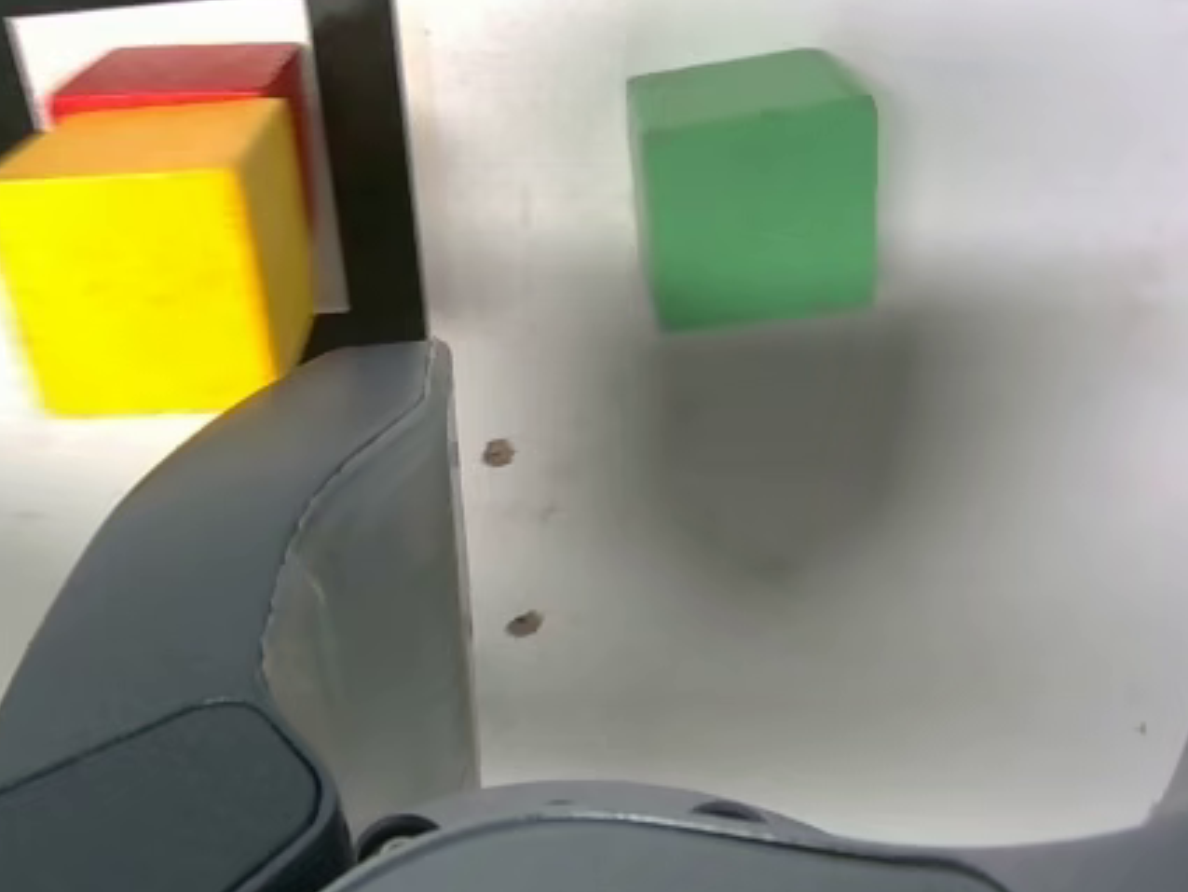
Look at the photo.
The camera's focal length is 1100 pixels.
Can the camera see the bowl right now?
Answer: Nope.
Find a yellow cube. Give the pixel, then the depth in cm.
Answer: (x=149, y=250), 16.3 centimeters
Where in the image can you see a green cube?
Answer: (x=758, y=191)
